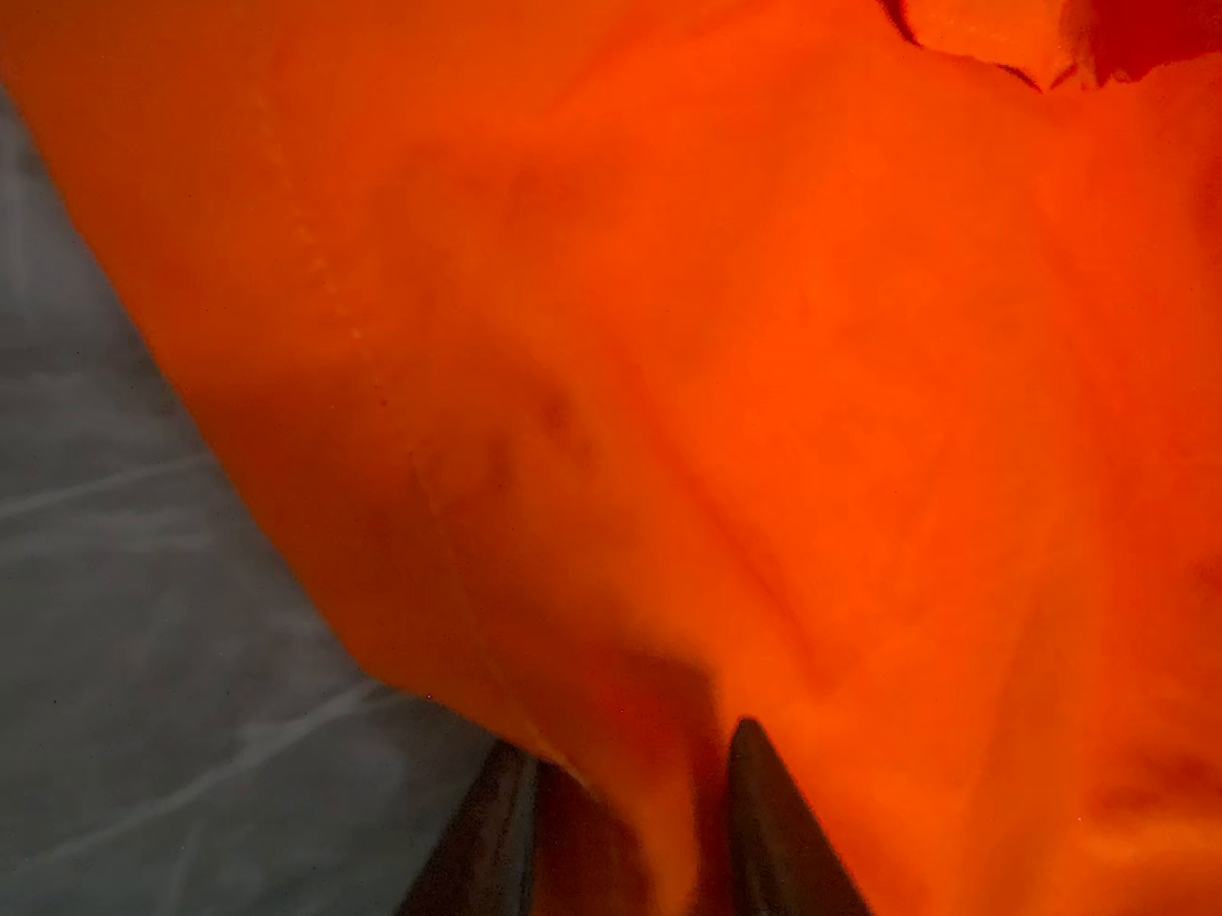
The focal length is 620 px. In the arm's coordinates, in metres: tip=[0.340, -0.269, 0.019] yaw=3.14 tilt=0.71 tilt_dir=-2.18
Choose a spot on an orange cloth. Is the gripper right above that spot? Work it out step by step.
Orange cloth: pixel (742, 326)
Going straight down, the gripper lands at: (629, 761)
Error right in the image ≈ 0.020 m
Error up in the image ≈ 0.064 m
Image right, in the arm's axes = (cos(yaw), sin(yaw)) = (cos(3.14), sin(3.14)) = (-1.000, 0.002)
Image up, in the arm's axes = (-sin(yaw), cos(yaw)) = (-0.002, -1.000)
Move = error right * image right + error up * image up = 0.020 * (-1.000, 0.002) + 0.064 * (-0.002, -1.000) = (-0.020, -0.064) m
Goal = tip + move = (0.340, -0.269) + (-0.020, -0.064) = (0.320, -0.333) m
Length of the move = sqrt((-0.020)^2 + (-0.064)^2) = 0.067 m
Lined up (within 0.02 m)? 0.067 >= 0.02, so no
